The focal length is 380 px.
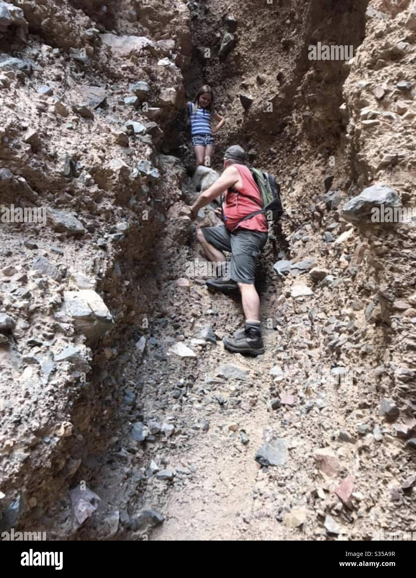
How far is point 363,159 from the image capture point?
2346 millimetres

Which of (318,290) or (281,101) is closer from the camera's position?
(318,290)

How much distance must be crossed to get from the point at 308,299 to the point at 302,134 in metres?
1.77

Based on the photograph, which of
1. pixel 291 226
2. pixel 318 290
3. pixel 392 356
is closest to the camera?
pixel 392 356

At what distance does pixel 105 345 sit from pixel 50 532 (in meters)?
1.06

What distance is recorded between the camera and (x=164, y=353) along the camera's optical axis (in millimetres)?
2947

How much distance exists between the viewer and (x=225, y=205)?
376 centimetres

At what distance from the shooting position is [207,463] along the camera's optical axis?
239cm

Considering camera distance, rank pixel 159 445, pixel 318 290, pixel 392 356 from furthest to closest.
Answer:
1. pixel 318 290
2. pixel 159 445
3. pixel 392 356

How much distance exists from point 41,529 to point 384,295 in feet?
6.51

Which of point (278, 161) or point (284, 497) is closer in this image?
point (284, 497)

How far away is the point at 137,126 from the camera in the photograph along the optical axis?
321cm

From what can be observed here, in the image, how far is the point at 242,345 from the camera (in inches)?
124

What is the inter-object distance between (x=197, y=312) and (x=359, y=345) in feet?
4.76

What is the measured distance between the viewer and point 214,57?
4820 millimetres

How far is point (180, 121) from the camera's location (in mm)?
4484

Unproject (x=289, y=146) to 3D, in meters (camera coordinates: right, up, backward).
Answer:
(0.86, 1.49, -4.02)

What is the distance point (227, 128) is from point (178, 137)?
0.66 meters

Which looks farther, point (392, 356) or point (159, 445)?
point (159, 445)

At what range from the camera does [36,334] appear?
1.88 meters

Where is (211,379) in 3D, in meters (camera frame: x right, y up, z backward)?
(0.03, -0.69, -2.90)

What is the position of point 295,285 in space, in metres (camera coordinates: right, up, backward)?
(0.75, 0.03, -3.24)

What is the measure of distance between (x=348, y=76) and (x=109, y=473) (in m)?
3.14
